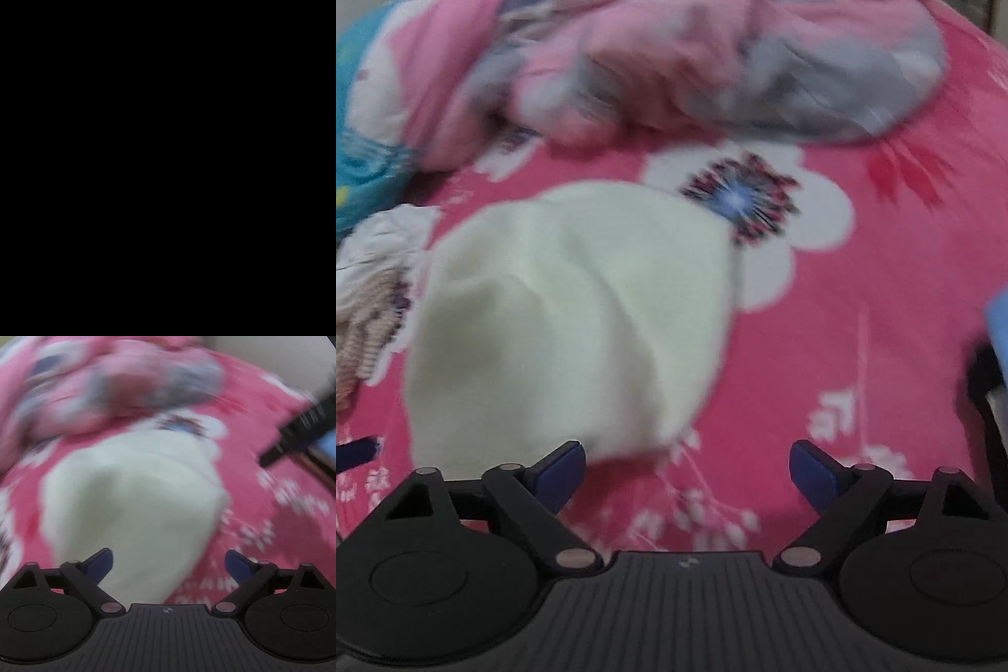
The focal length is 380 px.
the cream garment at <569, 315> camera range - 27.4 cm.
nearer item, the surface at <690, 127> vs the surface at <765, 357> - The surface at <765, 357>.
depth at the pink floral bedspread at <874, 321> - 29.8 cm.
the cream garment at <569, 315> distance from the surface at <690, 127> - 33.0 cm.
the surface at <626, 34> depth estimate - 29.7 cm.
